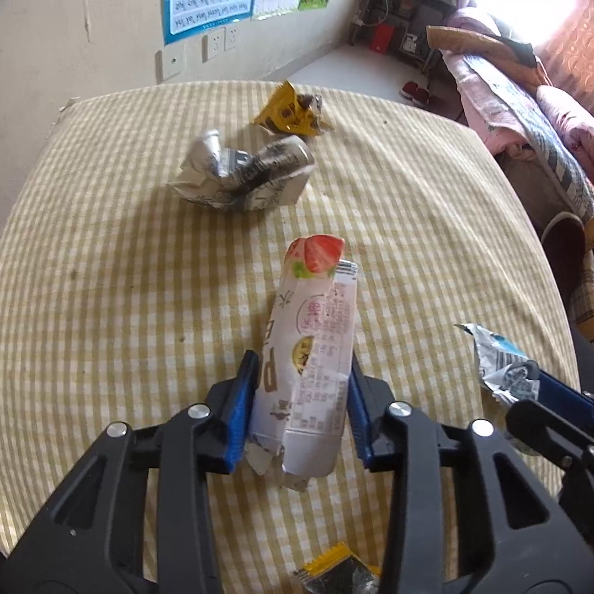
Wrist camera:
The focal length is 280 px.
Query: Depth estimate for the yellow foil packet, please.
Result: About 18.8cm
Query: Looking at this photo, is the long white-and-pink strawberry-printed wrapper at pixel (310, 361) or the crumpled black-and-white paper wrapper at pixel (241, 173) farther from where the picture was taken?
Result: The crumpled black-and-white paper wrapper
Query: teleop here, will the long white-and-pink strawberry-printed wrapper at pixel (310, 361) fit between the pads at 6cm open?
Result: Yes
